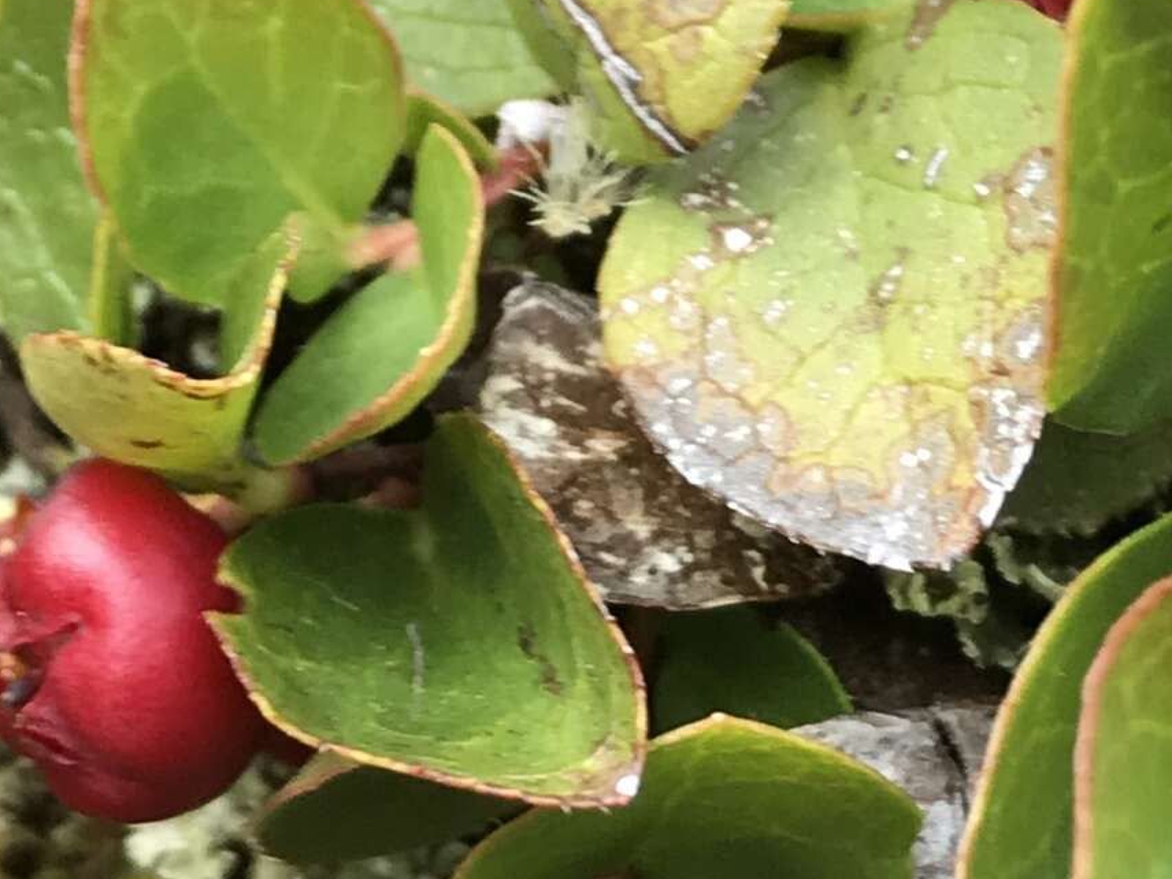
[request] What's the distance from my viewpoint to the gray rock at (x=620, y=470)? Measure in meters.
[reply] 0.095 m.
